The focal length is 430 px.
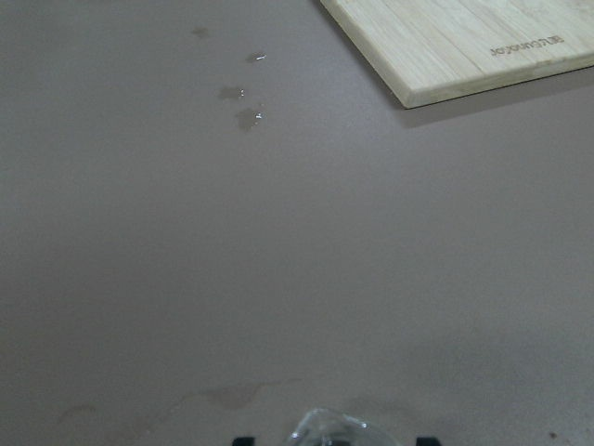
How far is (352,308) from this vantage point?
22.6cm

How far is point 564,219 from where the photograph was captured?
263 mm

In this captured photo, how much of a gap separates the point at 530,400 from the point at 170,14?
42.4cm

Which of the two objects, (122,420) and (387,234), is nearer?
(122,420)

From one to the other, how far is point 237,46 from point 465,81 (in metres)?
0.194

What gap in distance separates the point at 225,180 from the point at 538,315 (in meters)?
0.198

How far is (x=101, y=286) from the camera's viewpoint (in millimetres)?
234

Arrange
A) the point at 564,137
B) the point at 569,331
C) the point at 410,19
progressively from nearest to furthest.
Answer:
the point at 569,331 → the point at 564,137 → the point at 410,19

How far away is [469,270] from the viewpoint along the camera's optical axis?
9.47 inches

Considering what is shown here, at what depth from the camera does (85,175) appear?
11.18 inches

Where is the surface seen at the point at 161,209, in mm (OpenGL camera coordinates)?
(-85, 8, -267)

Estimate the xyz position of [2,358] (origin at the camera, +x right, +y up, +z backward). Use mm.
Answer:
(-145, -67, -209)

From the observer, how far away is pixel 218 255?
24.6 centimetres

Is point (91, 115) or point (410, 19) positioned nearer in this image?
point (91, 115)

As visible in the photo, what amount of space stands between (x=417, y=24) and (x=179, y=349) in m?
0.325

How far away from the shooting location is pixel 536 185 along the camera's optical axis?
0.919 feet

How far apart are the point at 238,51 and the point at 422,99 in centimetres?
16.5

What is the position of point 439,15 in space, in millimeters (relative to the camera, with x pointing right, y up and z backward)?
(125, 183, -380)

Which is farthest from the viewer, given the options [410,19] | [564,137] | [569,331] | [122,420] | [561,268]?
[410,19]

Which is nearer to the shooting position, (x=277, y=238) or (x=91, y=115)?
(x=277, y=238)

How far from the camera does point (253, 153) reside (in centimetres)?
29.7

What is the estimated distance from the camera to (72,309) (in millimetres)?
225

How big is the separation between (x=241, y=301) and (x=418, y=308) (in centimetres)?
9.3
